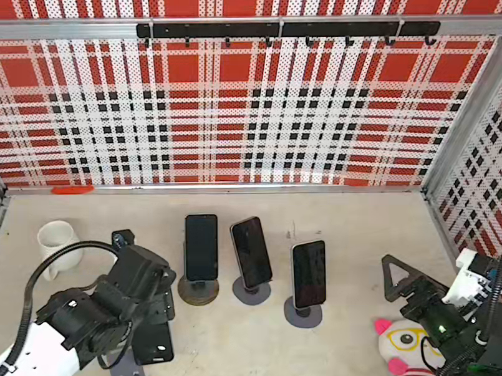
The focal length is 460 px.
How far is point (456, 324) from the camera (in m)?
0.672
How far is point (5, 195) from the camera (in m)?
1.261
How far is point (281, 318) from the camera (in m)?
0.989
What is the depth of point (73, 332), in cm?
50.1
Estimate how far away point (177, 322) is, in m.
0.983
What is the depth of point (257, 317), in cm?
100.3
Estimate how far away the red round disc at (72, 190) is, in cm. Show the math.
Edges: (49, 190), (95, 190)
True size ≈ 12.5 cm
Size in the image = 95 - 49 = 46 px
Distance = focal length × true size / size in the image = 460 × 12.5 / 46 = 125.0 cm
